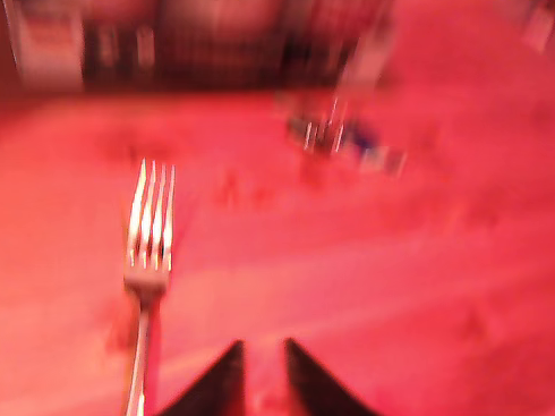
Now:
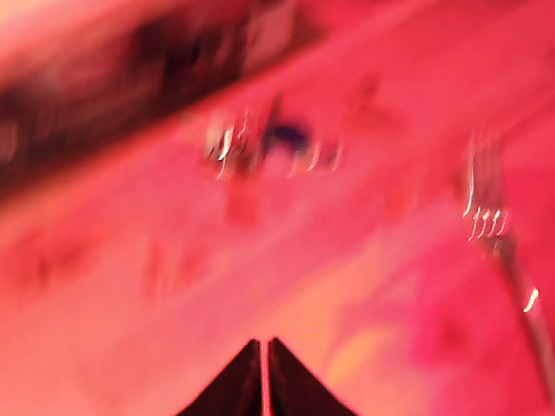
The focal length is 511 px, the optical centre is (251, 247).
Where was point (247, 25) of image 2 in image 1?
[356, 42]
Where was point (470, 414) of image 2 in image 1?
[481, 392]
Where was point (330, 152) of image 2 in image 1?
[392, 163]
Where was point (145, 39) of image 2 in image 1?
[282, 14]
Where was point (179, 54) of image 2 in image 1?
[299, 41]
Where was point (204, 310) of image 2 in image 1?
[264, 233]
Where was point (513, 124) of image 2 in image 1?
[543, 198]
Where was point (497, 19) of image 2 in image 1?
[539, 127]
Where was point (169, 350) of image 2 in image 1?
[226, 251]
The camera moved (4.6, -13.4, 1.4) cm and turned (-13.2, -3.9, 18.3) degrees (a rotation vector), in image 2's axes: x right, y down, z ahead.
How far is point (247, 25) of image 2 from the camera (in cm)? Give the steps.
In image 1: (356, 42)
Lens distortion: small
With the camera's turn undone = (356, 42) rotated by (13.2, 3.9, -18.3) degrees = (308, -148)
Shift in y = -148 − 25 = -173 px
Pixels from centre = -148 − 247 = -395 px
Depth = (focal length × move down − pixels from centre × move ahead) / shift = (511 × (-13.4) − (-395) × 1.4) / (-173) = (-6847.4 − (-553)) / (-173) = -6294.4 / (-173) = 36.4 cm
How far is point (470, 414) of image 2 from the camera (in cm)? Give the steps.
In image 1: (481, 392)
Lens distortion: small
With the camera's turn undone = (481, 392) rotated by (13.2, 3.9, -18.3) degrees = (534, 190)
Shift in y = 190 − 414 = -224 px
Pixels from centre = 190 − 247 = -57 px
Depth = (focal length × move down − pixels from centre × move ahead) / shift = (511 × (-13.4) − (-57) × 1.4) / (-224) = (-6847.4 − (-79.8)) / (-224) = -6767.6 / (-224) = 30.2 cm
